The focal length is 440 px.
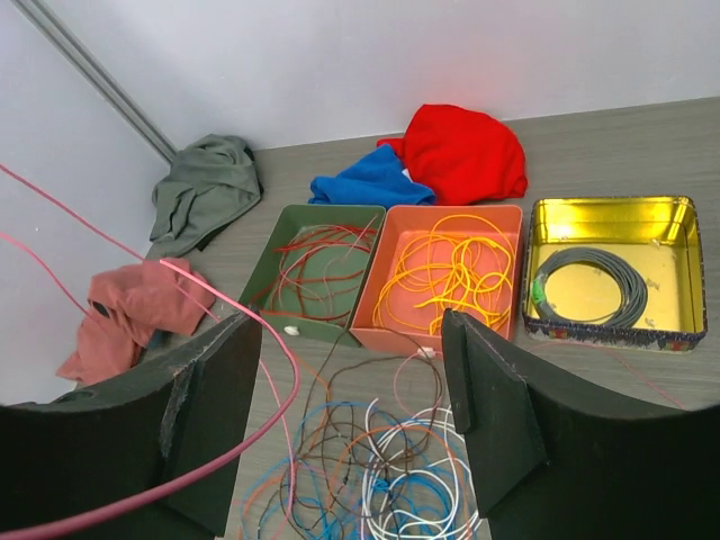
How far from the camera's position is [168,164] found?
988mm

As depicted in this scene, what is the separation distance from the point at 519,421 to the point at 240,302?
588 mm

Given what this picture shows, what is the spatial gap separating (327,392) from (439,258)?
23.7 cm

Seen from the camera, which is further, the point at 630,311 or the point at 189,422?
the point at 630,311

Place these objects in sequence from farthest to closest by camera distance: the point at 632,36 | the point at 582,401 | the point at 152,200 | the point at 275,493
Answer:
the point at 152,200 → the point at 632,36 → the point at 275,493 → the point at 582,401

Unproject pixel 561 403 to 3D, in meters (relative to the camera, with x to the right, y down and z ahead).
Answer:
(0.032, 0.021, 0.070)

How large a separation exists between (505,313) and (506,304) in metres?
0.014

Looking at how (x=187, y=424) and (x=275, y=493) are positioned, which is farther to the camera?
(x=275, y=493)

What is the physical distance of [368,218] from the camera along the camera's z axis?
668 millimetres

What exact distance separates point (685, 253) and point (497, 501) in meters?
0.526

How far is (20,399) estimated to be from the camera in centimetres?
72.6

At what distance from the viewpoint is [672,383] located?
44.4cm

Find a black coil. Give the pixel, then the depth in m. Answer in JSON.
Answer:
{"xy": [591, 281], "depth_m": 0.525}

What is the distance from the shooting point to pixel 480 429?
0.112m

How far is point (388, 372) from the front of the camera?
558mm

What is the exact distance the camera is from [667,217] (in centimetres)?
51.0

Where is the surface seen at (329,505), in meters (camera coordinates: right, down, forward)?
(-0.037, 0.267, 0.494)

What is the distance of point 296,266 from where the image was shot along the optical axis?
2.317 feet

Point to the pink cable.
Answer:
(261, 322)
